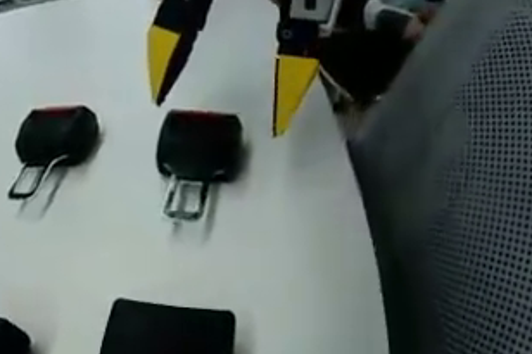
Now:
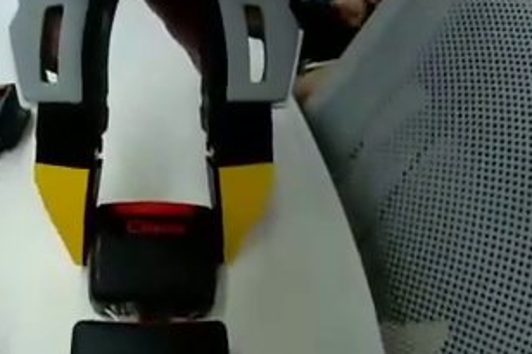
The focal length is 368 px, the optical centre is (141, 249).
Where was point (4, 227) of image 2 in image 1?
[64, 231]
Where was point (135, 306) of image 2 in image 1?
moved
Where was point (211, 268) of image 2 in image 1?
moved
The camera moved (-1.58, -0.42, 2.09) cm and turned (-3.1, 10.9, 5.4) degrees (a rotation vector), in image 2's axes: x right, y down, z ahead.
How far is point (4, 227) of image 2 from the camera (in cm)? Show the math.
Same point in image 1: (64, 231)
Lens distortion: too large to triangulate
Depth ≈ 18.1 cm
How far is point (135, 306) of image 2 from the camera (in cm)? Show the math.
Same point in image 1: it moved, so can't triangulate
Depth ≈ 14.3 cm
